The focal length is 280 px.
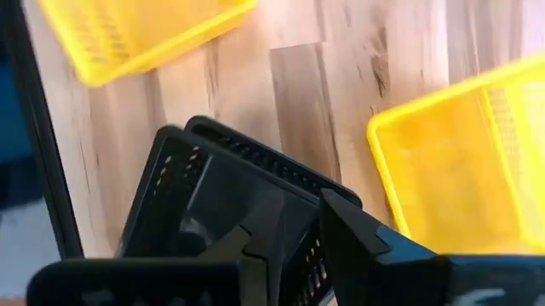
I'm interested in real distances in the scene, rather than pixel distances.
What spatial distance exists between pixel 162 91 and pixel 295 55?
0.354 ft

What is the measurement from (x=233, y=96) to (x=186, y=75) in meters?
0.040

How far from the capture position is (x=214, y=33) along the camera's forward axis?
0.188 metres

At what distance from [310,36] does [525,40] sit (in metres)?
0.158

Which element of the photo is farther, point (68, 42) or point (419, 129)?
point (419, 129)

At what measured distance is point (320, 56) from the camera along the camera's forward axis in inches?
8.21

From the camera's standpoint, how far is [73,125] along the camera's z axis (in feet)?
0.731

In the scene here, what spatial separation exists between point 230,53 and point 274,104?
0.169ft

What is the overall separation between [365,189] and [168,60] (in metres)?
0.184

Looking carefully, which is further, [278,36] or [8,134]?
[8,134]

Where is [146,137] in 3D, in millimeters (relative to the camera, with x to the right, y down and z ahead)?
(-106, -13, 223)

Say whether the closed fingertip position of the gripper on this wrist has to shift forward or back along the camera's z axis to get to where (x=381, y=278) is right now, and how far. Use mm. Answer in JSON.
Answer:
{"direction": "back", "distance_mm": 52}

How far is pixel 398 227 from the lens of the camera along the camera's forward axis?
170mm

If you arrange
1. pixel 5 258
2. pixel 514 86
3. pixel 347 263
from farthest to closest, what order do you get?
pixel 5 258 → pixel 514 86 → pixel 347 263

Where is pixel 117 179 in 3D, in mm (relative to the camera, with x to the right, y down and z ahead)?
(-133, 22, 229)

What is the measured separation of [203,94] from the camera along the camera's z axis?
21.6 centimetres

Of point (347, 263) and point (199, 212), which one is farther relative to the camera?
point (199, 212)

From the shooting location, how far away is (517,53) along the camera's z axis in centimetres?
20.3

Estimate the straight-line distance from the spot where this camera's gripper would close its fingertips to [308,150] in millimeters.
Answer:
114

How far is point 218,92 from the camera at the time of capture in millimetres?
215

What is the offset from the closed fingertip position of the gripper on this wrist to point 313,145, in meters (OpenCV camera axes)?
(0.018, -0.025, 0.110)

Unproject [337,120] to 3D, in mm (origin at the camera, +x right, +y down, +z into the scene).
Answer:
(47, -26, 215)

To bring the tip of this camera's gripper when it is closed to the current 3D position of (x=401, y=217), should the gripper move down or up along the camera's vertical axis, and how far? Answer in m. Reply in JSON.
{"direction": "down", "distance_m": 0.021}

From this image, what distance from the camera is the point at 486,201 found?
0.218 metres

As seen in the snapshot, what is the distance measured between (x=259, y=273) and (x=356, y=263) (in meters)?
0.032

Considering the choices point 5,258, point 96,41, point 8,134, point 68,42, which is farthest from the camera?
point 5,258

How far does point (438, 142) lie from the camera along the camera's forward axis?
21.4 centimetres
